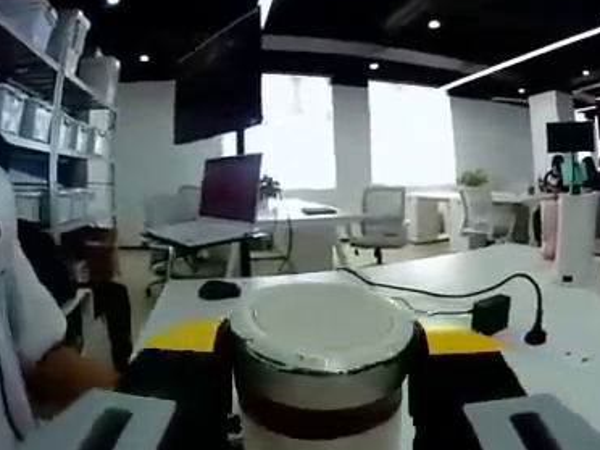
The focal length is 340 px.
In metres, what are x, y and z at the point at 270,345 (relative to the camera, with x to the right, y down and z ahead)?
(-0.009, 0.035, 0.092)

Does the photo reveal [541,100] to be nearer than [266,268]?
No

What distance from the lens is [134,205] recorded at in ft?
14.512

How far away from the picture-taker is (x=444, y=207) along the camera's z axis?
4.596m

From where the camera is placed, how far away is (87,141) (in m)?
2.493

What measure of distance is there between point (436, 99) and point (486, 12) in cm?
233.0

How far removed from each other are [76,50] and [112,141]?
126.4 centimetres

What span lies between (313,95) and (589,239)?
472.7 centimetres

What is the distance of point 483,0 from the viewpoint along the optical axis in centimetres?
271.8

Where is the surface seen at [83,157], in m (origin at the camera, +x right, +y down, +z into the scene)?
(-1.843, -0.492, 2.411)

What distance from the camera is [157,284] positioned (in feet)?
10.495

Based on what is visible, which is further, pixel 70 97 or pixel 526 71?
pixel 526 71

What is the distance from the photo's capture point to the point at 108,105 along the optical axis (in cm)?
274.2

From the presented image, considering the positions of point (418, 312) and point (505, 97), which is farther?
point (505, 97)

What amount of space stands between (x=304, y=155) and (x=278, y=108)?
78.8 centimetres

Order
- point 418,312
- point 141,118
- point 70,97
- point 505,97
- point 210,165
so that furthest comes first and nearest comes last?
point 505,97, point 141,118, point 70,97, point 210,165, point 418,312

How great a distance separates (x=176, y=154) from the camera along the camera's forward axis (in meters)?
4.517

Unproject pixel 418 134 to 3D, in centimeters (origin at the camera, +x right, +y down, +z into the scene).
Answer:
(195.9, -145.5, 521.9)

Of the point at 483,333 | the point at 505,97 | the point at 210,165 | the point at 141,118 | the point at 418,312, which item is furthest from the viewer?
the point at 505,97

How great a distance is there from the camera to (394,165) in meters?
5.170

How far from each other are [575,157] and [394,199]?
2188 mm

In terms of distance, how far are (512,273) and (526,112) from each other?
6.368 m

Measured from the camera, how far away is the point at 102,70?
8.729ft
